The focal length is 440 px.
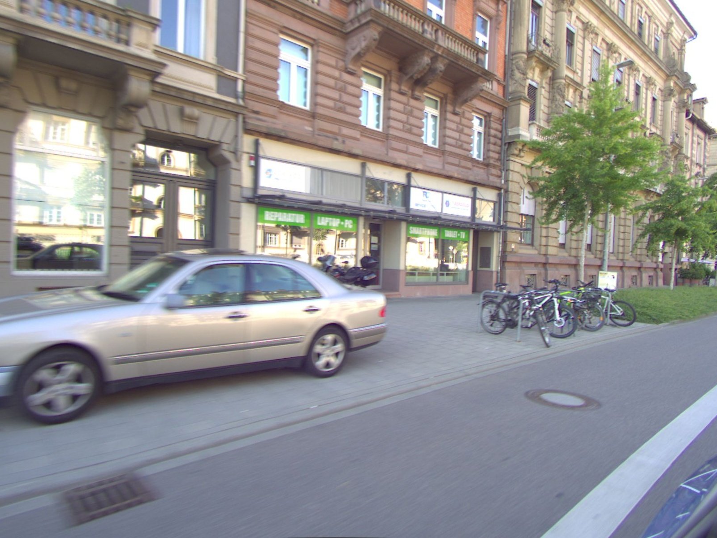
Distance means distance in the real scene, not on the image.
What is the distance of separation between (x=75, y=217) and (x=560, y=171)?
13.4 meters

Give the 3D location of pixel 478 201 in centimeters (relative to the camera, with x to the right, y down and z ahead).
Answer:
(519, -279, 1949)

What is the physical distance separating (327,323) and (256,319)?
0.99 m

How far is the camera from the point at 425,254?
17089mm

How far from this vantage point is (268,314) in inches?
192

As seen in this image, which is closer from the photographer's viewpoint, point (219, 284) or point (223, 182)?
point (219, 284)

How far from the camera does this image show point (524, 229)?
21088 millimetres

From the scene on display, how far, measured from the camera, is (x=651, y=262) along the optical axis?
1220 inches

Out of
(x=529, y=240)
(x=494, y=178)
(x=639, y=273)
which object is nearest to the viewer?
(x=494, y=178)

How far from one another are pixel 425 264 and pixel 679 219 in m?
12.2

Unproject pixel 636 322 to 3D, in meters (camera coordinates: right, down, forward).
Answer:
(7.16, 1.33, 11.85)

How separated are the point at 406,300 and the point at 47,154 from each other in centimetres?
968

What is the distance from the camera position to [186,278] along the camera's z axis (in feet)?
15.2

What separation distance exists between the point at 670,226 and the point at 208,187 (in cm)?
2082

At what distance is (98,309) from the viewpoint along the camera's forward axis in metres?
3.86

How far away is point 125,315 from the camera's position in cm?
398

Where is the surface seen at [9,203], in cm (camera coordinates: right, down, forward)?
(-642, -115, 787)

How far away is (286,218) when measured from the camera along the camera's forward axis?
1194 cm

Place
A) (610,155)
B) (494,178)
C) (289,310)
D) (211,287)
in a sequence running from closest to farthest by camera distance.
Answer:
(289,310) < (211,287) < (610,155) < (494,178)

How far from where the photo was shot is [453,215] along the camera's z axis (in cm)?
1666

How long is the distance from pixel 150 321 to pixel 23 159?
6.70 m

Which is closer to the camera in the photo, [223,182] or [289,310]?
[289,310]

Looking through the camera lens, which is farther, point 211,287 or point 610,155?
point 610,155
